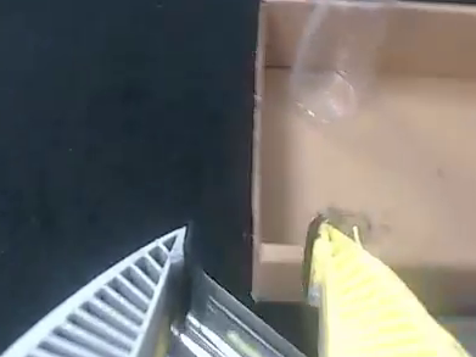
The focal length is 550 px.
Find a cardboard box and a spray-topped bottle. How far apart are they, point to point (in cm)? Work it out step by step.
Cardboard box: pixel (471, 173), depth ≈ 30.3 cm
Spray-topped bottle: pixel (332, 70), depth ≈ 31.9 cm
Offset in the image plane ≈ 9.4 cm
Depth offset = 31.9 − 30.3 = 1.6 cm
Total distance = √(offset in the image plane² + depth offset²) = √(9.4² + 1.6²) = 9.5 cm
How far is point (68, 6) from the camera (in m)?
0.37
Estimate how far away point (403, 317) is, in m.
0.10
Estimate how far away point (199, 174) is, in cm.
29.7
